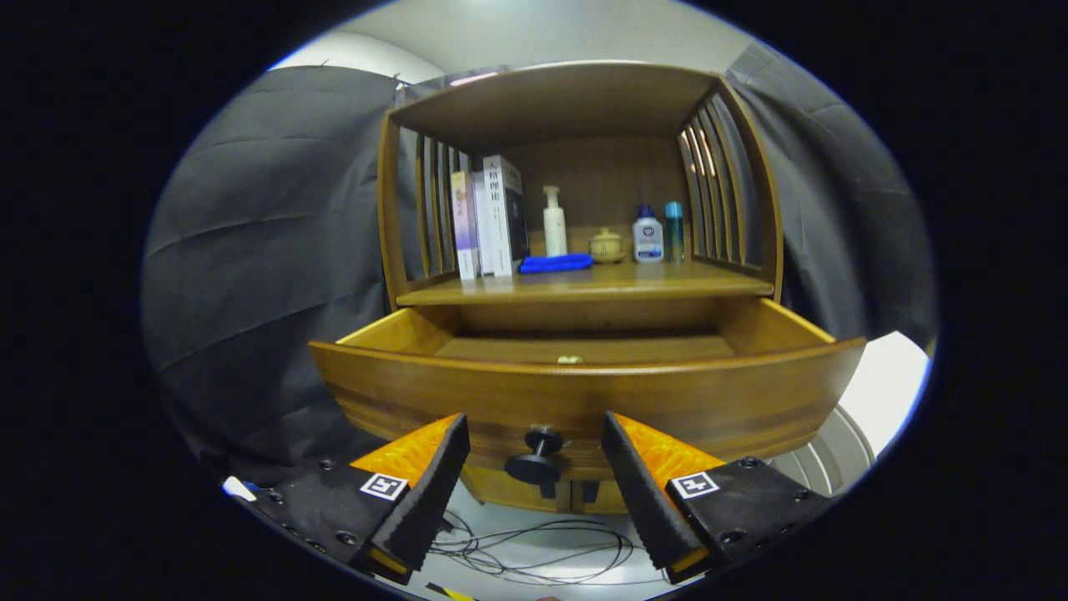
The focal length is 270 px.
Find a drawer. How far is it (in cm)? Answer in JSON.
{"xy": [717, 368], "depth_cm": 13.5}
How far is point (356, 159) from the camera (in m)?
0.726
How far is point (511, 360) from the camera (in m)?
0.382
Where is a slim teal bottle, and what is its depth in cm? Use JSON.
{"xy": [672, 211], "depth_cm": 46.9}
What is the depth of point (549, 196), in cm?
51.7
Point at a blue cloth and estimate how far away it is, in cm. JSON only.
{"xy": [569, 261], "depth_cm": 49.0}
